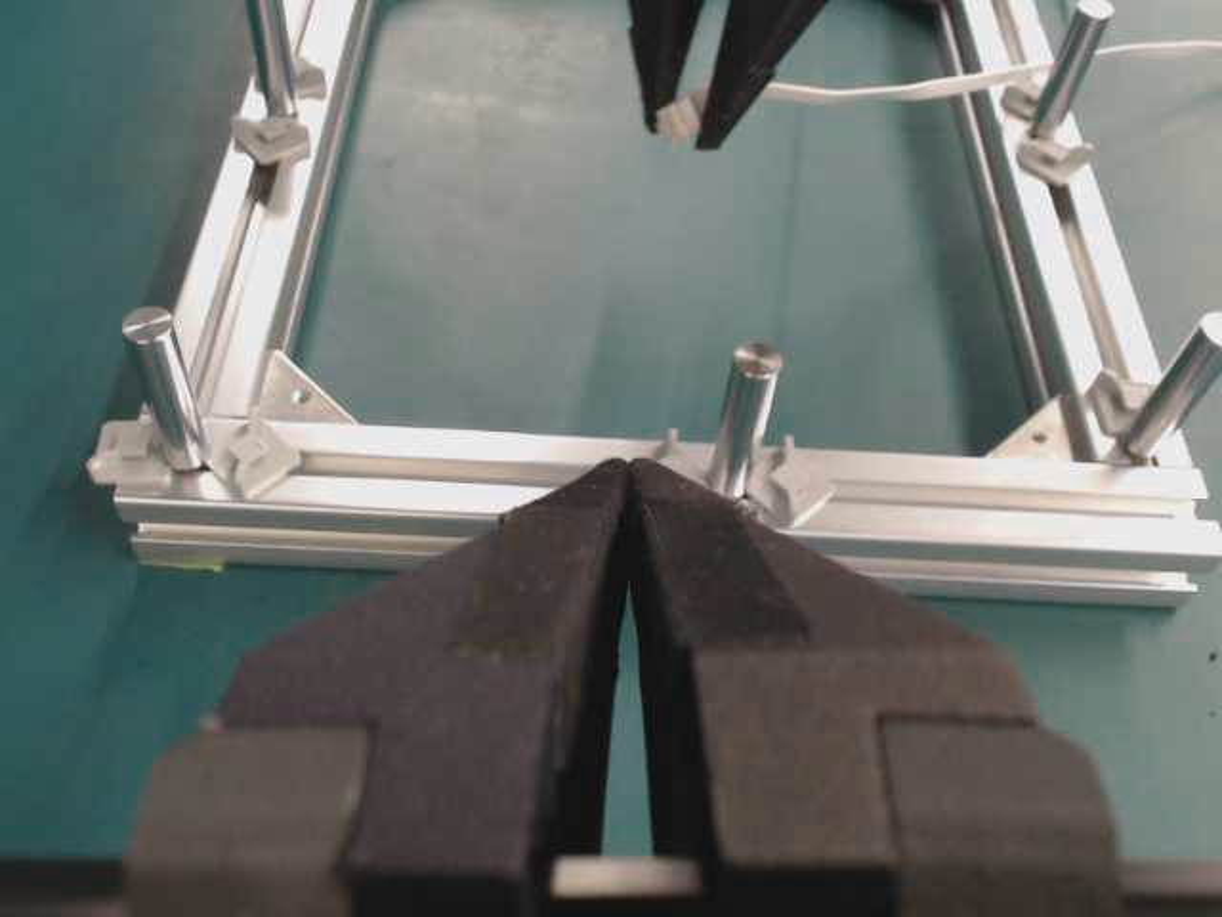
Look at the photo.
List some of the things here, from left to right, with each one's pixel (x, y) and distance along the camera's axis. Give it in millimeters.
metal cylindrical peg: [149, 335], 286 mm
metal cylindrical peg: [275, 65], 400 mm
metal cylindrical peg: [757, 367], 293 mm
metal cylindrical peg: [1075, 42], 401 mm
silver aluminum frame: [1079, 522], 340 mm
metal cylindrical peg: [1198, 365], 318 mm

